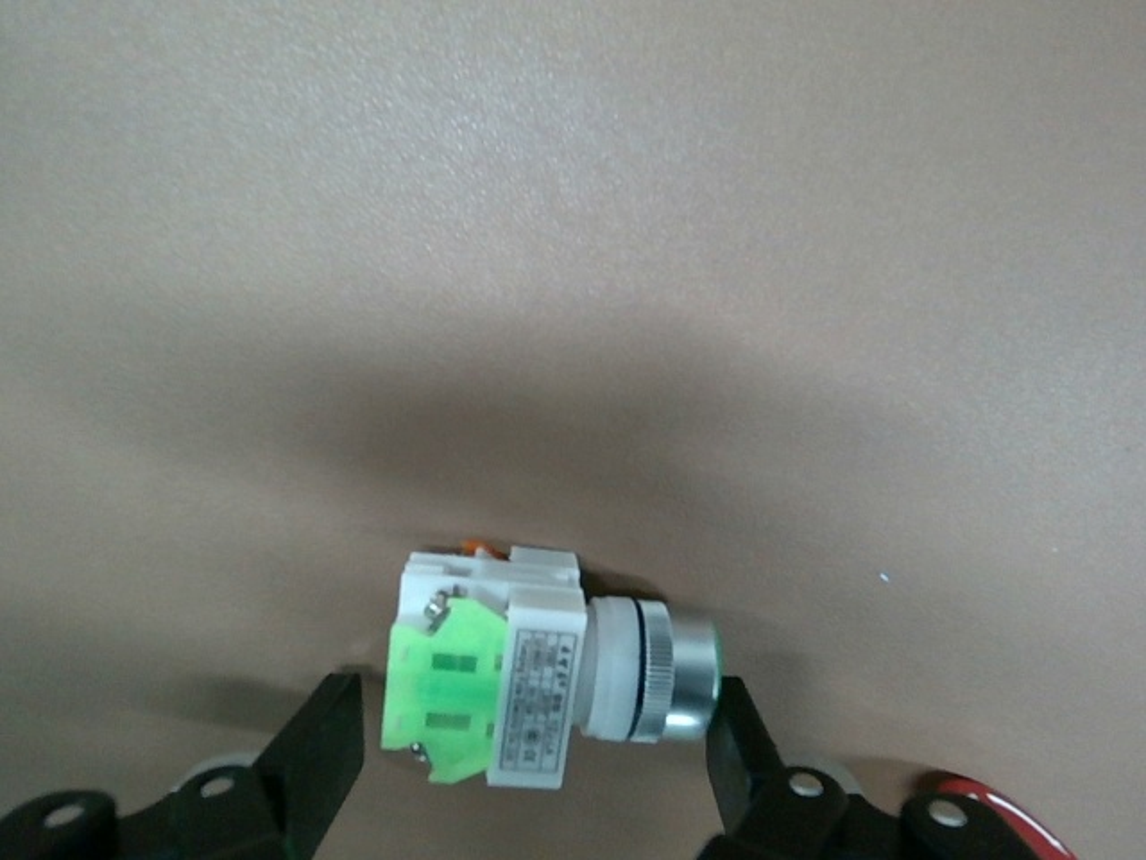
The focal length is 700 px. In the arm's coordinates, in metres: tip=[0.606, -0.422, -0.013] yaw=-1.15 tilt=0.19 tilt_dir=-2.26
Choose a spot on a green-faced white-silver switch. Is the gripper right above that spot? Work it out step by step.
Green-faced white-silver switch: pixel (520, 690)
Where the gripper would land: (535, 700)
Error right in the picture: about -0.002 m
Error up in the picture: about 0.026 m
Picture right, in the arm's axes = (cos(yaw), sin(yaw)) = (cos(-1.15), sin(-1.15)) = (0.408, -0.913)
Picture up, in the arm's axes = (-sin(yaw), cos(yaw)) = (0.913, 0.408)
Move = error right * picture right + error up * picture up = -0.002 * (0.408, -0.913) + 0.026 * (0.913, 0.408) = (0.023, 0.012) m
Goal = tip + move = (0.606, -0.422) + (0.023, 0.012) = (0.629, -0.410) m
Distance to move = sqrt(0.023^2 + 0.012^2) = 0.026 m
Lined up (within 0.02 m)? 0.026 >= 0.02, so no
